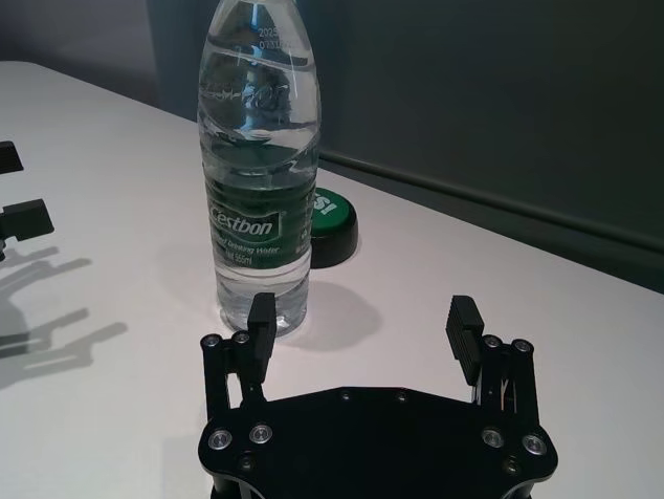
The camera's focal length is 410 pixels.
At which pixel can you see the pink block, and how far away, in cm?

not in frame

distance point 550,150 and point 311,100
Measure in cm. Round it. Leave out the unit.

47

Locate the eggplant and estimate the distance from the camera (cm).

not in frame

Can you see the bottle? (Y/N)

Y

